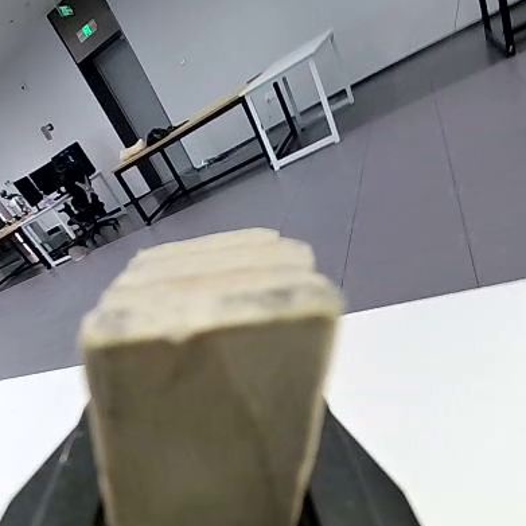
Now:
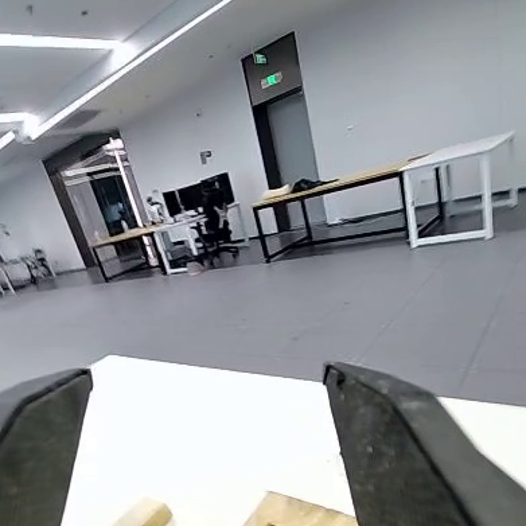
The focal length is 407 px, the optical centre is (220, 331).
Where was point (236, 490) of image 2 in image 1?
hidden
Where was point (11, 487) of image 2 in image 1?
on the gripper
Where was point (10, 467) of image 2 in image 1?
on the gripper
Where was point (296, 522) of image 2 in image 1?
hidden
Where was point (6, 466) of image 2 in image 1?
on the gripper
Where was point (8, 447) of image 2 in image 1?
on the gripper
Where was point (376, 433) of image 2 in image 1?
on the gripper
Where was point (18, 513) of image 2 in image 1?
on the gripper
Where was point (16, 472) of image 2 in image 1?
on the gripper
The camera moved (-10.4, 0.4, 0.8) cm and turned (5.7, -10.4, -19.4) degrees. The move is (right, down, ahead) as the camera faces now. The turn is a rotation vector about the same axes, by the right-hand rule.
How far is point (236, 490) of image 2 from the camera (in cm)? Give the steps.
In image 1: hidden, so can't triangulate
Depth ≈ 39.3 cm
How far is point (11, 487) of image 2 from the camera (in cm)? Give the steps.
In image 1: it moves with the camera, so can't triangulate
Depth ≈ 6.5 cm
